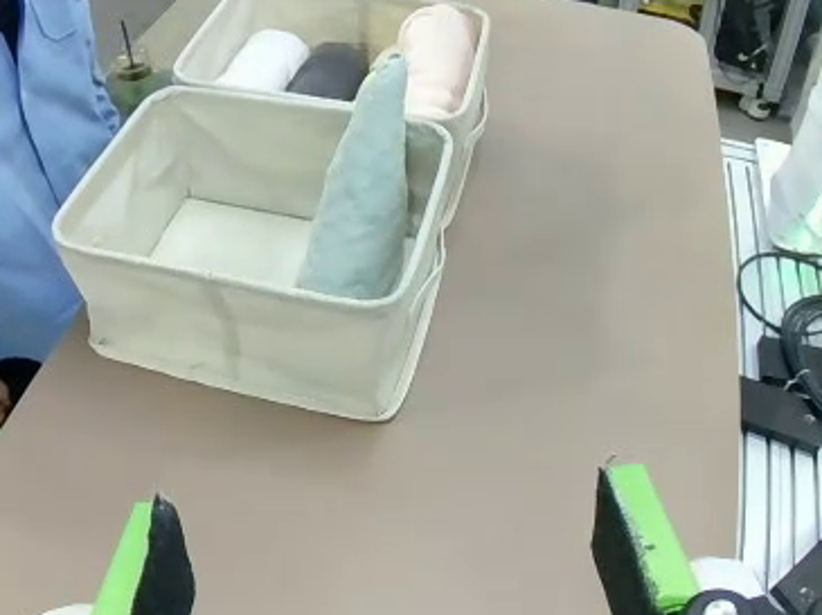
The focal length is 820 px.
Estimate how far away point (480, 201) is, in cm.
81.7
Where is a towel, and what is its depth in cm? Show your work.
Position in the image: (359, 230)
Edges: (329, 168), (406, 188)
Apparent span = sqrt((406 - 329)^2 + (188 - 168)^2) = 80 px
Real span ≈ 6.4 cm
Distance from the camera = focal length * real span / apparent span = 820 * 6.4 / 80 = 65.6 cm
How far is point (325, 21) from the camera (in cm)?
89.2
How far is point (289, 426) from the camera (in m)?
0.643
